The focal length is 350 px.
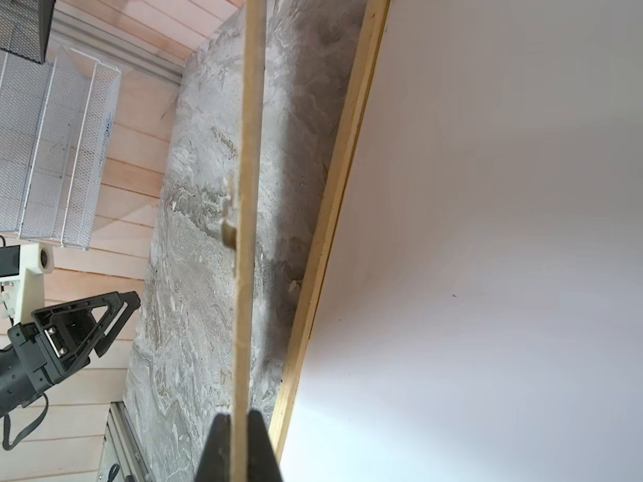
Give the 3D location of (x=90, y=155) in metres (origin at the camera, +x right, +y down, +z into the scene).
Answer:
(-0.423, -0.148, 0.561)

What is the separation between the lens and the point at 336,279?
0.30 m

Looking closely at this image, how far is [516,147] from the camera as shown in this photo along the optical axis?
225 mm

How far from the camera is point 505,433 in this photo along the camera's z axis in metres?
0.21

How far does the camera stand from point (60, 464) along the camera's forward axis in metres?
0.67

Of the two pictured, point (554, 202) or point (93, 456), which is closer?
point (554, 202)

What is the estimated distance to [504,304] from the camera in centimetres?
21.7

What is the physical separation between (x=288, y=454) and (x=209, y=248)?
26.9 centimetres

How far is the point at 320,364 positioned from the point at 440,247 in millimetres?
131

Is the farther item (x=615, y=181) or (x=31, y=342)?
(x=31, y=342)

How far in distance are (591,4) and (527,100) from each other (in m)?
0.05

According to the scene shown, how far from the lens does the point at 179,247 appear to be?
1.850 ft

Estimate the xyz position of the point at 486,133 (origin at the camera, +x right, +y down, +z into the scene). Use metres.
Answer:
(0.094, -0.060, 0.238)

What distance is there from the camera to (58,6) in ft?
1.82

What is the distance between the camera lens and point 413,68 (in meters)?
0.28

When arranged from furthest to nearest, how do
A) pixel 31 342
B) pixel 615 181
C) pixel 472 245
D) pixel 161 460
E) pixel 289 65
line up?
pixel 161 460 → pixel 289 65 → pixel 31 342 → pixel 472 245 → pixel 615 181

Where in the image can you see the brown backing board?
(248, 141)

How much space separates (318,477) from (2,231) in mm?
623
